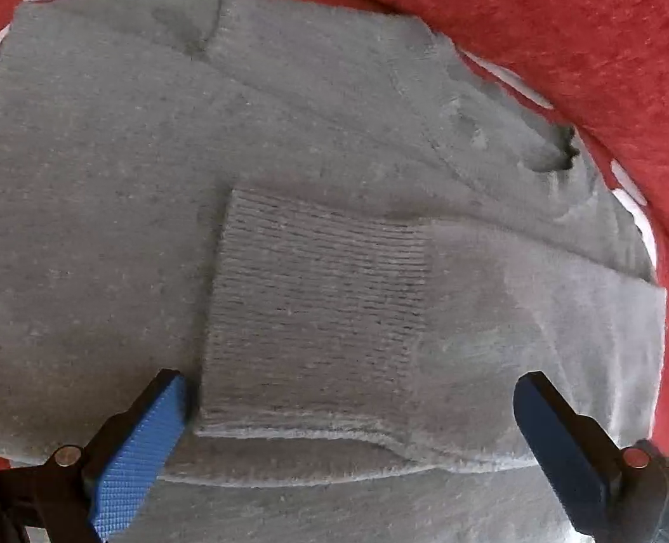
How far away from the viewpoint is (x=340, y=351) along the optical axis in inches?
5.99

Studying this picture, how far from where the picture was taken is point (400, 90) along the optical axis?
0.183 m

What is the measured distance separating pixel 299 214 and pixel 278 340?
0.162ft

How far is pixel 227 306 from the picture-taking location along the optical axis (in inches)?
5.43

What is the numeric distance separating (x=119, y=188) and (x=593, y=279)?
0.940ft

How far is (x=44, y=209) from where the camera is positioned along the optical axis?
113 mm

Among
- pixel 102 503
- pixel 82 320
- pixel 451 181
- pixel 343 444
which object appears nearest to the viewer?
pixel 102 503

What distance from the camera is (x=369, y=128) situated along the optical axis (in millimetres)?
173

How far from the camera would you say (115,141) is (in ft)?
0.412

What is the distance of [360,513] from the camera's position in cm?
15.3

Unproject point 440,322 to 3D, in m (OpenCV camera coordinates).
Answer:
(0.048, 0.023, 0.171)

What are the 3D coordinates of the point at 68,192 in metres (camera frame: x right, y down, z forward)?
(-0.097, -0.028, 0.117)

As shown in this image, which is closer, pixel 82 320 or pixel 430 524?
pixel 82 320

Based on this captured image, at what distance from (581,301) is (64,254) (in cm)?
28.4

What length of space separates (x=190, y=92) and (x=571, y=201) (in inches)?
9.77

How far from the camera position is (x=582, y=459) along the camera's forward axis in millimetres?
69

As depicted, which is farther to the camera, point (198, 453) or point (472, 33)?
point (472, 33)

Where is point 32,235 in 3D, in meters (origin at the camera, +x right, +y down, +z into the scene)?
(-0.109, -0.012, 0.110)

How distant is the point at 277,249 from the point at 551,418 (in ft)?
0.361

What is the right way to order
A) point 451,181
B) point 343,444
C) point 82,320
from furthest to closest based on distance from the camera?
point 451,181
point 343,444
point 82,320

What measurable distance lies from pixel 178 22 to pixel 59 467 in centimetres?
16.9

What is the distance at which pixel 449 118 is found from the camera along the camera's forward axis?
19.5 centimetres

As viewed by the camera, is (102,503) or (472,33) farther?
(472,33)
